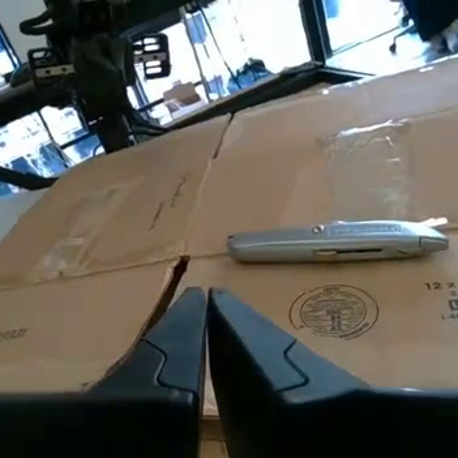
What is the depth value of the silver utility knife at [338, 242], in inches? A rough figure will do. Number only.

11

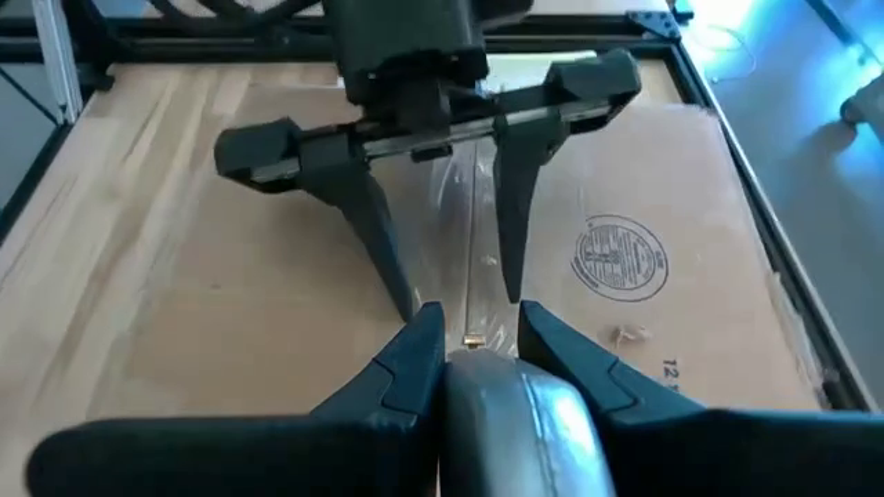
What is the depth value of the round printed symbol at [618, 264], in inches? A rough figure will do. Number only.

17

